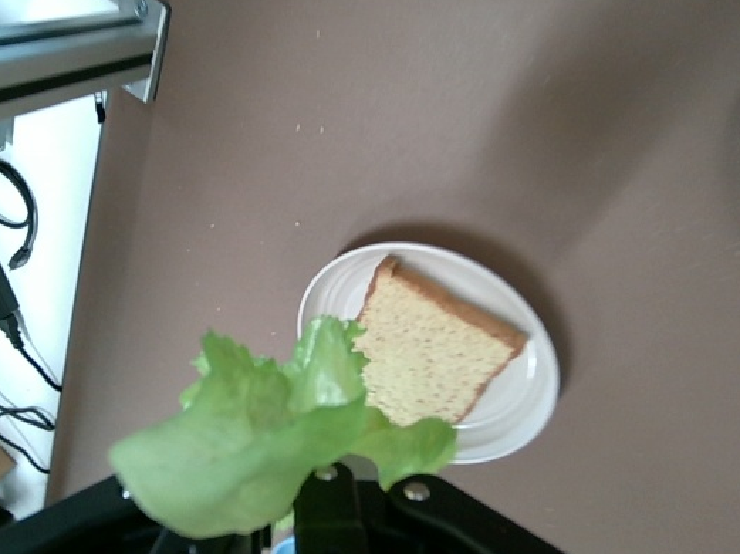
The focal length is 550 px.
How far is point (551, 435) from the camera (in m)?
0.418
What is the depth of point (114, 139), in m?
0.480
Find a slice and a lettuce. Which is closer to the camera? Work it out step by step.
Slice: at (433, 347), depth: about 39.8 cm
Lettuce: at (222, 468), depth: about 11.4 cm
Compare the depths: 11.4 < 39.8
Closer: lettuce
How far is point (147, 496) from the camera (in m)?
0.107
